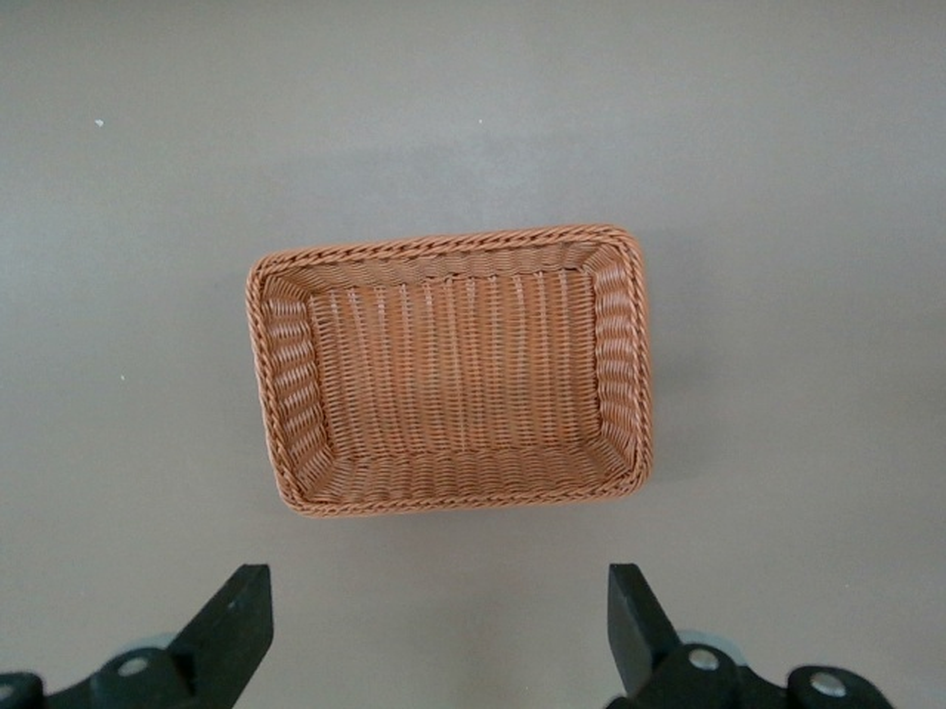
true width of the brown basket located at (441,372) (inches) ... 9.5
